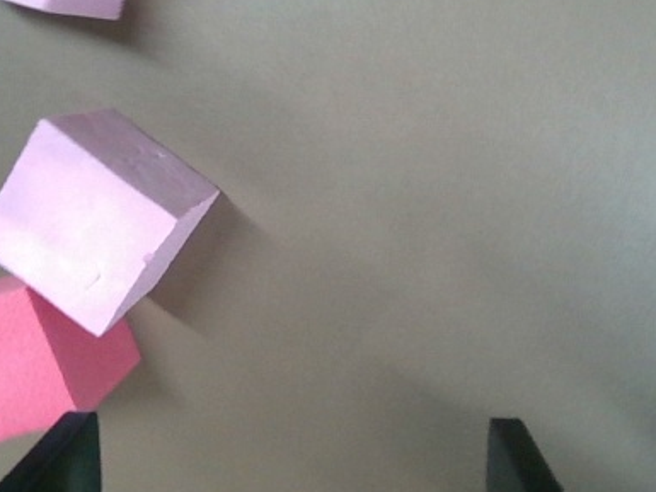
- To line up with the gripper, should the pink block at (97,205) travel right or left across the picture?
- right
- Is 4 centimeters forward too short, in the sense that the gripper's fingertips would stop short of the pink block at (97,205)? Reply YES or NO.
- YES
